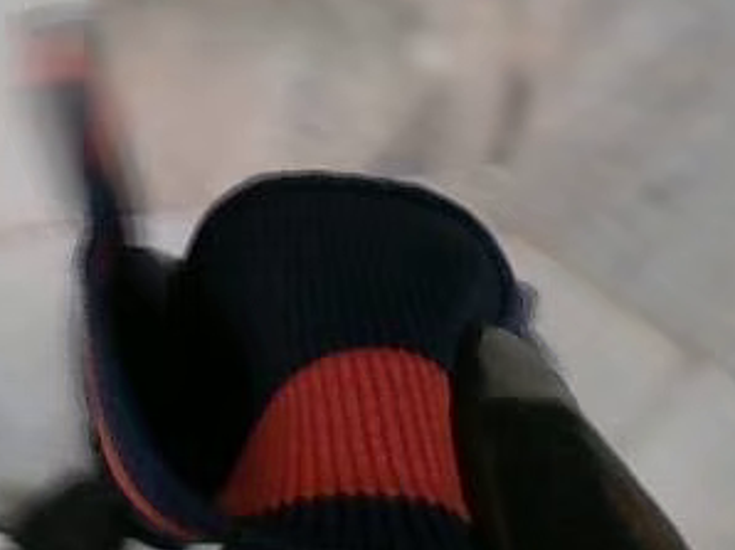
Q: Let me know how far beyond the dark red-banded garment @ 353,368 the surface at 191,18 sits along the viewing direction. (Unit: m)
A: 0.580 m
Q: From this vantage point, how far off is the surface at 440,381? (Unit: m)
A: 0.075 m
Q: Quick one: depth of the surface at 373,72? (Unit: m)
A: 0.684 m
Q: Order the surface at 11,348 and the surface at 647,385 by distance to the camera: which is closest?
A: The surface at 11,348
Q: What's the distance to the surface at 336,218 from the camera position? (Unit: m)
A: 0.091 m
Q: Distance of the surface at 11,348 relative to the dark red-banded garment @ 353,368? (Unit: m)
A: 0.585 m
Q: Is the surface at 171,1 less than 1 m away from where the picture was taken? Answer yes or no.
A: Yes
